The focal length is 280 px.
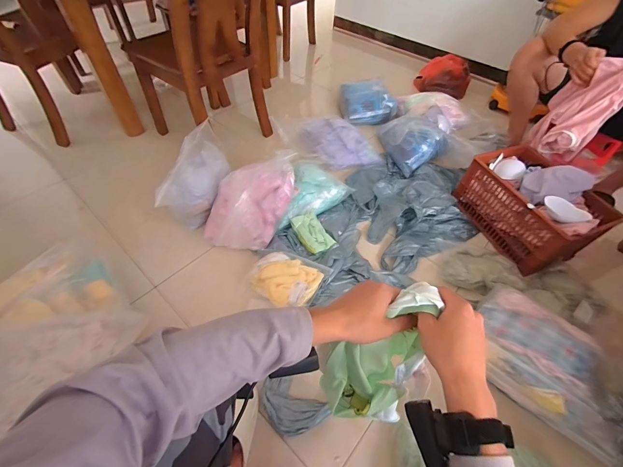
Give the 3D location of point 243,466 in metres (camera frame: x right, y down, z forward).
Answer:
(-0.165, 0.566, 0.691)

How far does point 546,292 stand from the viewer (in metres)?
1.03

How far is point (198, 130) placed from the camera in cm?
110.4

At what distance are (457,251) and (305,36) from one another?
2095 millimetres

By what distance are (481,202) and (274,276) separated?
93.0cm

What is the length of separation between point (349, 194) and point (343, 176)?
8.18 inches

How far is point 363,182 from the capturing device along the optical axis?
1.36m

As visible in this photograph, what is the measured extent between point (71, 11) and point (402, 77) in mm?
2050

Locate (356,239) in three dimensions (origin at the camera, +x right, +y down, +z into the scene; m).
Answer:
(0.178, 0.022, 1.137)

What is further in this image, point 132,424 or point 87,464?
point 132,424

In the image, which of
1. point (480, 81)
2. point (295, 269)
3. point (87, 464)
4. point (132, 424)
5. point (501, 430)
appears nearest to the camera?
point (87, 464)

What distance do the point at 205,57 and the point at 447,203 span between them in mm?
1180

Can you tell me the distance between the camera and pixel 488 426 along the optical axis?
0.29 metres

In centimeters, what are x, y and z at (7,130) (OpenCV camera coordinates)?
(-144.1, -48.6, 134.7)

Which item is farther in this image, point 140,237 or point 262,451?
point 140,237

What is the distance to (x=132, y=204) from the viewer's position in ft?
4.09

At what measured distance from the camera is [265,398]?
785 mm

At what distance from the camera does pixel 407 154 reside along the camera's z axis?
139.4 cm

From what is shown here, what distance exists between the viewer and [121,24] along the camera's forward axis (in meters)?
1.86

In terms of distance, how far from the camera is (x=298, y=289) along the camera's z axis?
96.3cm

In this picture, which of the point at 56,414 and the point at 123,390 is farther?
the point at 123,390

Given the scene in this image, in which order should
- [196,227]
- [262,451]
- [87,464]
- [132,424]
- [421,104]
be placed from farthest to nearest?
[421,104] → [196,227] → [262,451] → [132,424] → [87,464]

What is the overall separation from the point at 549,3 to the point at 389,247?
166.1 centimetres
